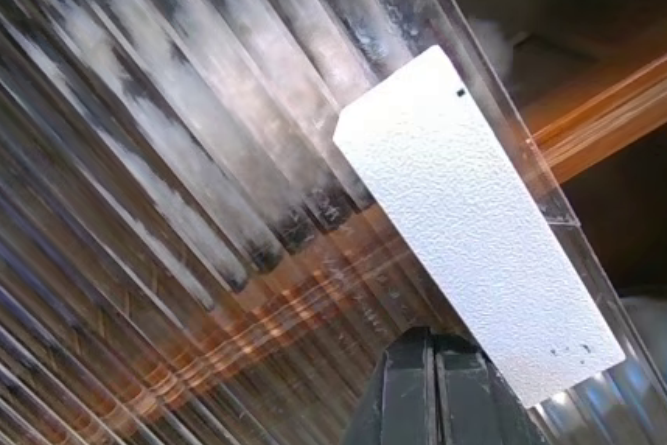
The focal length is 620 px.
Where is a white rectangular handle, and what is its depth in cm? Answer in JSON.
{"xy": [474, 221], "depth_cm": 9.3}
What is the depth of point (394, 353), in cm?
10.2
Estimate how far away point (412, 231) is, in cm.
9.4
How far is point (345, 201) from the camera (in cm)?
11.6
